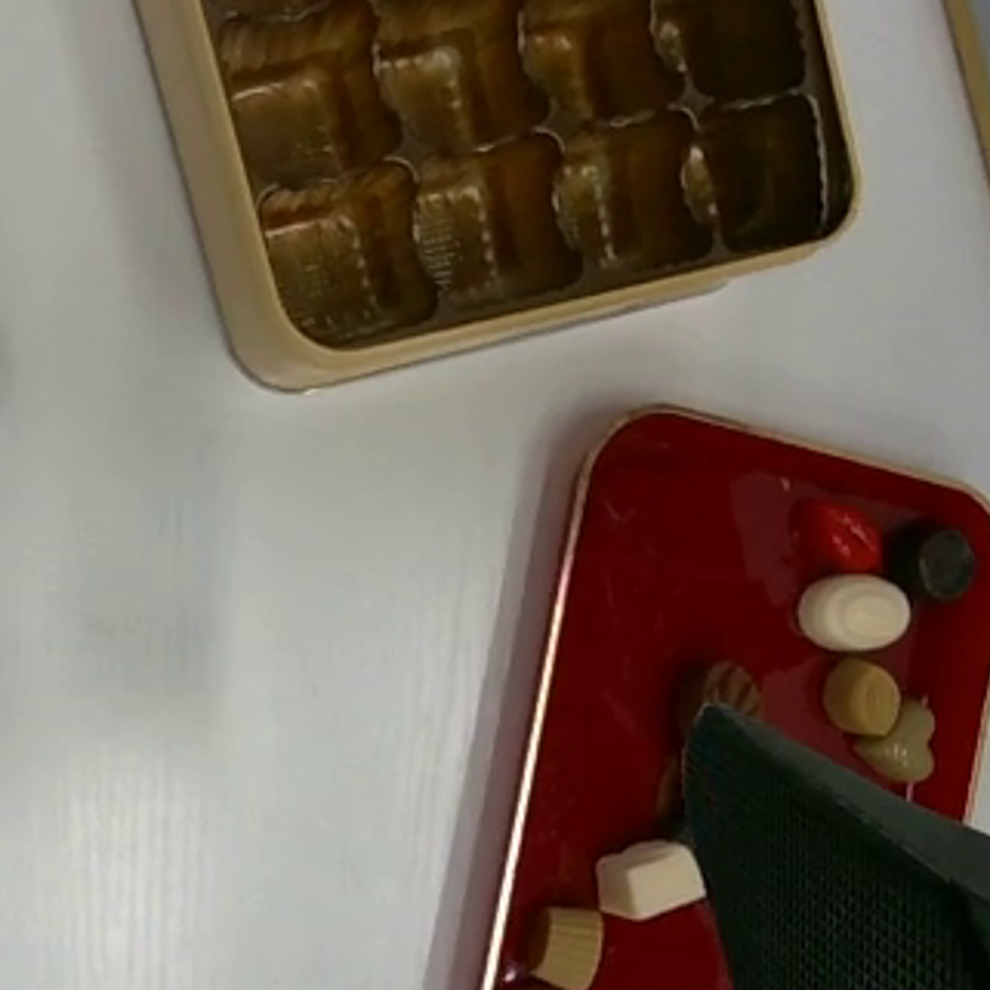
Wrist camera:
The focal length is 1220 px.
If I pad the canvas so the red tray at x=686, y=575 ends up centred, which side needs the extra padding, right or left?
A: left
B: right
B
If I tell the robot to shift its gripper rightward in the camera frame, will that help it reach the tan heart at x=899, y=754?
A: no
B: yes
B
